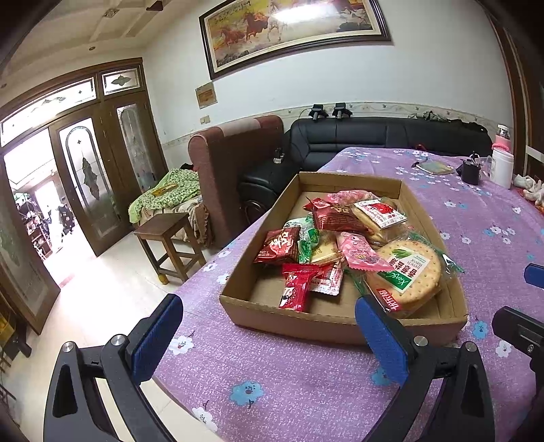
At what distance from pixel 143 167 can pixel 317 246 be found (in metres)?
3.268

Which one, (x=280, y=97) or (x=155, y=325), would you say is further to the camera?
(x=280, y=97)

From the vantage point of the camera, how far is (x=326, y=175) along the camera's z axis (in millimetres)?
364

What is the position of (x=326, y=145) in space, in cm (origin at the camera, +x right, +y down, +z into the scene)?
(45.0, -70.0, 148.7)

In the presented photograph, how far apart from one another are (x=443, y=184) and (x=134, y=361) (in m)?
0.585

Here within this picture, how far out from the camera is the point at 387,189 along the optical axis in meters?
0.330

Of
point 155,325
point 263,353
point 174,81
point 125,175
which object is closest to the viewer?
point 155,325

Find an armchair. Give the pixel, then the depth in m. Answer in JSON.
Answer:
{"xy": [235, 163], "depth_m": 1.379}

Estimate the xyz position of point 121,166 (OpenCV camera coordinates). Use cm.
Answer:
(-207.6, -96.0, 228.3)

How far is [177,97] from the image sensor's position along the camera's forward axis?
220.8 cm

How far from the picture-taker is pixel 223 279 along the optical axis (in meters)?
0.228

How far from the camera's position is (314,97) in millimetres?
1547

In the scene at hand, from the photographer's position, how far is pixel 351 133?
135.8 cm

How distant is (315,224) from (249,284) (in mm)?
92

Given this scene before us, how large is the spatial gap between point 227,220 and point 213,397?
139.5 cm

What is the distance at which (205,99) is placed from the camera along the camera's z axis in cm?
206.4

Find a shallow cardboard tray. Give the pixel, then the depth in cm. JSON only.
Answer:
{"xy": [299, 318], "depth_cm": 13.2}

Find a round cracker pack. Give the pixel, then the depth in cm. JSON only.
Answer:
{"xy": [406, 275], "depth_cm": 14.9}

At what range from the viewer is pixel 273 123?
1.684 metres

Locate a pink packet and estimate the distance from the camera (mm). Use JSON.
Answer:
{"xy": [362, 253], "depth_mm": 167}

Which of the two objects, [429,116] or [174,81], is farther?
[174,81]

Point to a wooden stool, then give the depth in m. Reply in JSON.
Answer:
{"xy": [167, 238], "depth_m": 1.109}

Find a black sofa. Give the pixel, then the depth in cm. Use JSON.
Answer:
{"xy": [374, 136], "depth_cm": 127.6}
